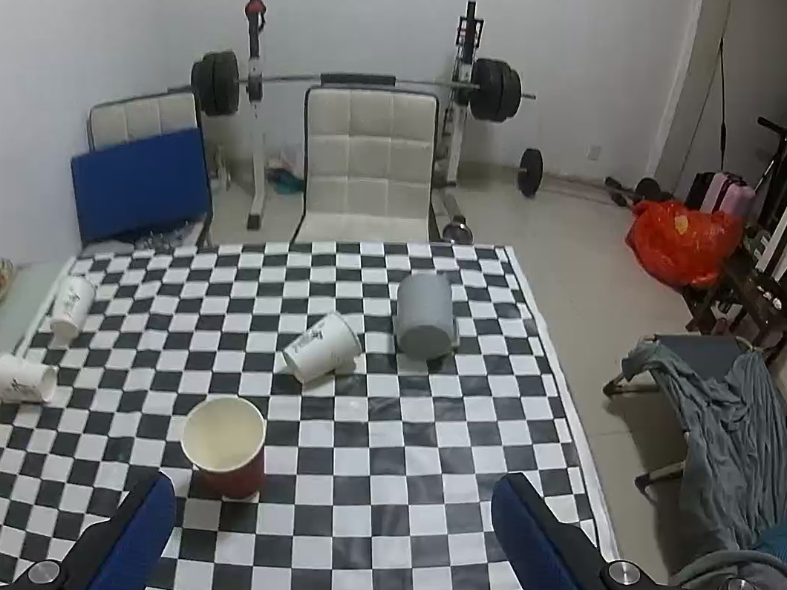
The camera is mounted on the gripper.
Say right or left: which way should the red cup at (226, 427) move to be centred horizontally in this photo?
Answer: Right
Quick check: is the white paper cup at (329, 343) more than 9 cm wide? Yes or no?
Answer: No
